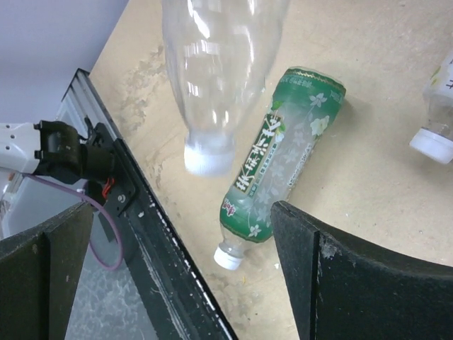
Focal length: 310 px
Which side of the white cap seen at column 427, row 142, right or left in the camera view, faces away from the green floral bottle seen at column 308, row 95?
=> right
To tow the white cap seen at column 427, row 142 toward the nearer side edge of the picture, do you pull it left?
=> no
